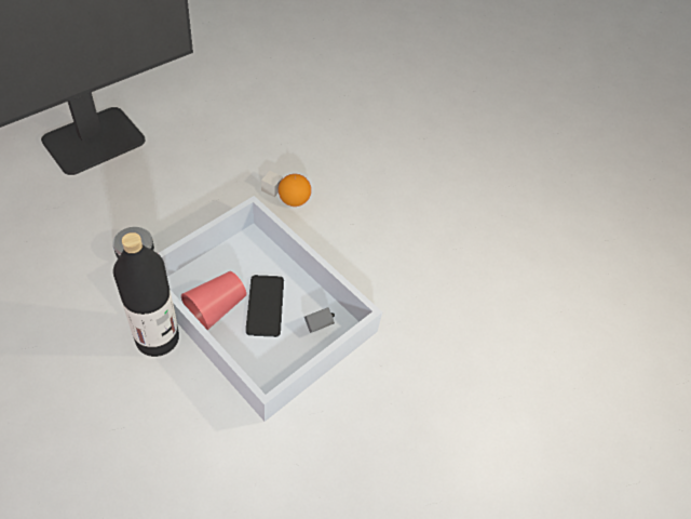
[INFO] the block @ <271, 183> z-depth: 1.50 meters
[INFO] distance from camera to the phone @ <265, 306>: 1.33 meters
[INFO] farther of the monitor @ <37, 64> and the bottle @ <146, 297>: the monitor
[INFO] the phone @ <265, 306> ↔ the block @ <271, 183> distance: 0.33 meters
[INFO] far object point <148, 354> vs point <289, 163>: point <289, 163>
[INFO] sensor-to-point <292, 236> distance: 1.36 meters
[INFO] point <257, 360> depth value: 1.26 meters
